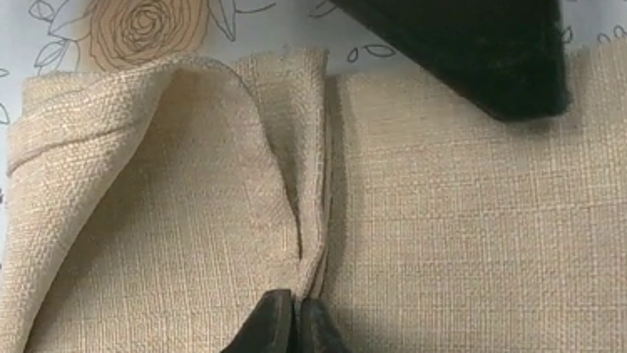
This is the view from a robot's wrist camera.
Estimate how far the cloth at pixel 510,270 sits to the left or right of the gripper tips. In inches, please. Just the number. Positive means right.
1.8
